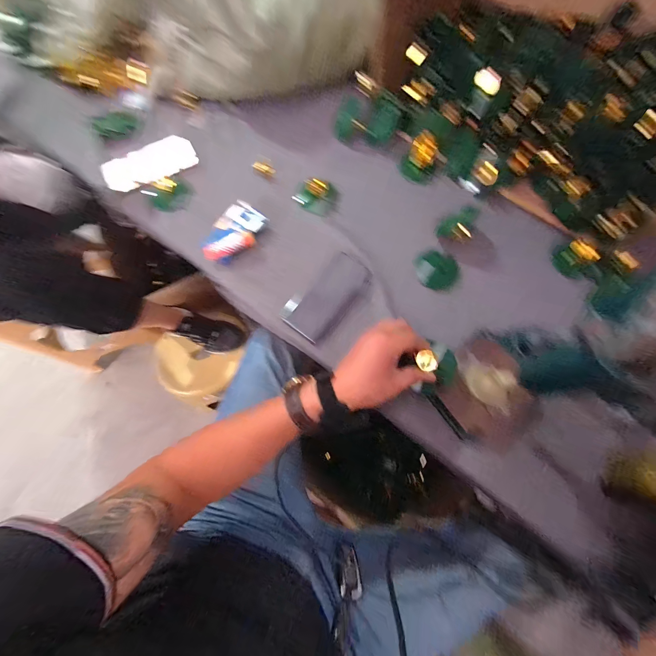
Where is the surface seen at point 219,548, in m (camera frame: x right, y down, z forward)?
(-0.171, 0.347, 0.449)

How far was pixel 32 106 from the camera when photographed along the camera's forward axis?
0.678 meters

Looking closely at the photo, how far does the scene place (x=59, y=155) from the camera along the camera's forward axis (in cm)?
67.7

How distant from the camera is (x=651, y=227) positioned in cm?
43.3

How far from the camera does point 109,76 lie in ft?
2.030

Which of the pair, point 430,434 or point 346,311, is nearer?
point 430,434

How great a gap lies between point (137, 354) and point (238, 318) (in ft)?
1.972

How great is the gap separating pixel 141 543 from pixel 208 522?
23.8 cm

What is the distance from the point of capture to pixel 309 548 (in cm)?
48.1

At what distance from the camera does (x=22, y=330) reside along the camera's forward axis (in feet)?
2.851

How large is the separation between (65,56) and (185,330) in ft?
2.228

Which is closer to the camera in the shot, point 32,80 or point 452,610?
point 452,610

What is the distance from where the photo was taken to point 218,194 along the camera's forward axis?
1.897ft

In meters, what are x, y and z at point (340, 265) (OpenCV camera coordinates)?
(0.021, -0.107, 0.488)

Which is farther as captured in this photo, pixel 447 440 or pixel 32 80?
pixel 32 80

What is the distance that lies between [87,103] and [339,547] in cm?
109.5

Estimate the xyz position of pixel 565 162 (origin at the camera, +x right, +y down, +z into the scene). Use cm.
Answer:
(41.2, -28.8, 49.6)

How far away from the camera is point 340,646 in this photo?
409 mm

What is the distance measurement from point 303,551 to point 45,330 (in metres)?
1.023

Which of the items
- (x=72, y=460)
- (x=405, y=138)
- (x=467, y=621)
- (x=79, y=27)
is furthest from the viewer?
(x=72, y=460)

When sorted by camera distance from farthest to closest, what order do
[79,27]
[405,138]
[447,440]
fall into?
[79,27]
[405,138]
[447,440]

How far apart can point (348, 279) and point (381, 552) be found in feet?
1.635

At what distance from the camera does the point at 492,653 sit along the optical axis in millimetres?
681
